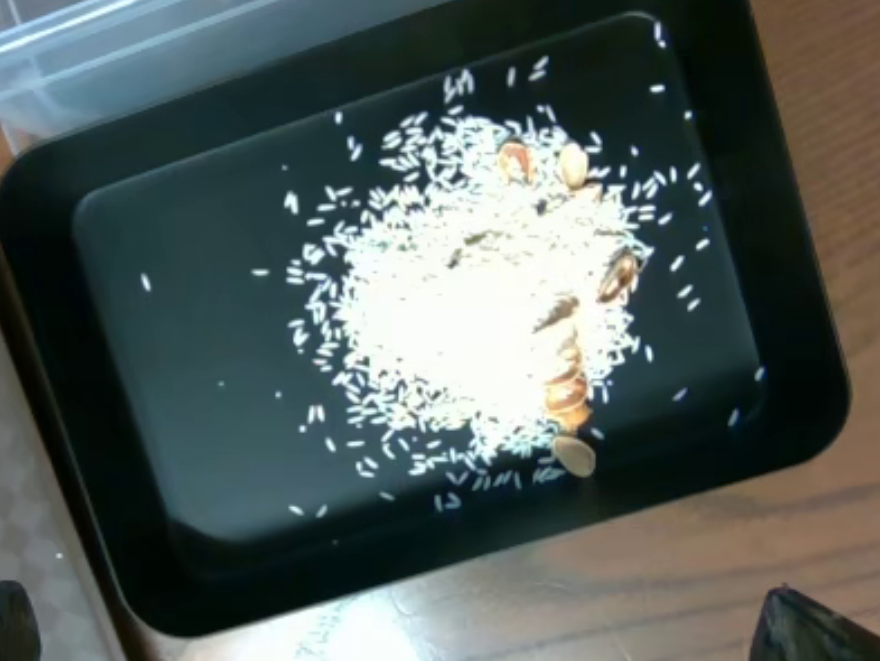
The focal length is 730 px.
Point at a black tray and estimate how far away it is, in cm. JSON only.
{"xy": [139, 198], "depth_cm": 29.4}
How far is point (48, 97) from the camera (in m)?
0.230
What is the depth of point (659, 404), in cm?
29.4
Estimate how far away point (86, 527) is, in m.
0.307
